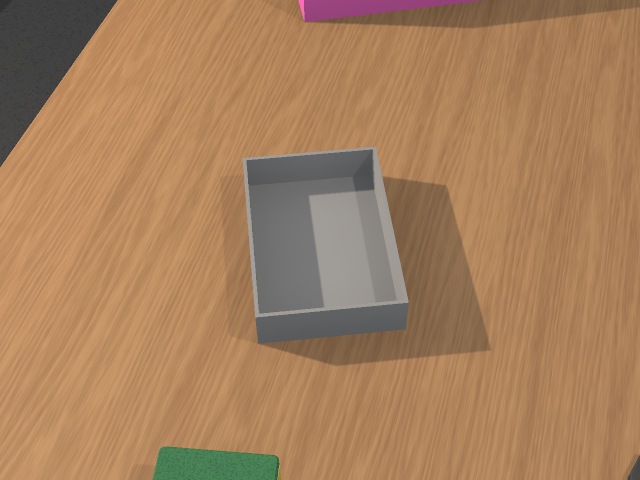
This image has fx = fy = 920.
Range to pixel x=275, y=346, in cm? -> 57.5 cm
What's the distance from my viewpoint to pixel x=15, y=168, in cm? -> 67.6 cm
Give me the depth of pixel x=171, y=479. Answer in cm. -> 48.7 cm
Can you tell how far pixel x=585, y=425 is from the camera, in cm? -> 53.8 cm
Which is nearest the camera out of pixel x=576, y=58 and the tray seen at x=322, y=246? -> The tray seen at x=322, y=246
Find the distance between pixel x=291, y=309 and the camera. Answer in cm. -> 58.9 cm
